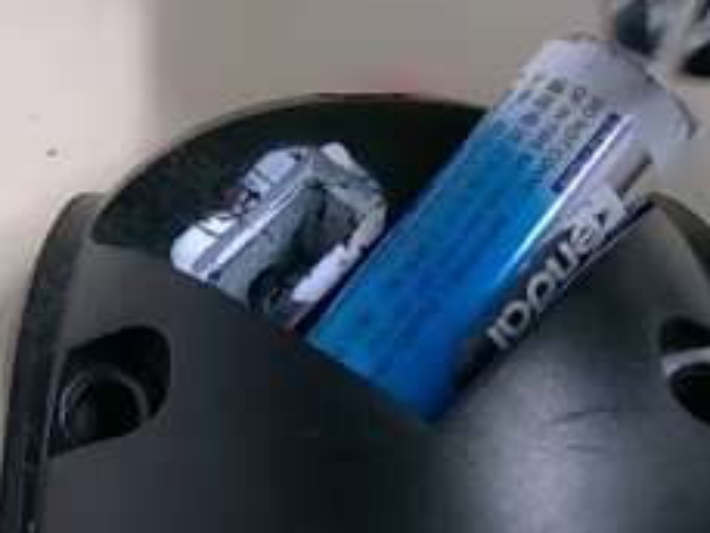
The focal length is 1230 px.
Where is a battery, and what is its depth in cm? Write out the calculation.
Position in the image: (550, 181)
Edges: (376, 386), (643, 68)
Span in the image = sqrt((643 - 376)**2 + (386 - 68)**2) = 415 px
Physical span ~ 3.1 cm
Depth = focal length * physical span / span in the image = 1230 * 3.1 / 415 = 9.2 cm
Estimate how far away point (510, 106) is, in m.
0.092
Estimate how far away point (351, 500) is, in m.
0.080
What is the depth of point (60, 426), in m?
0.085
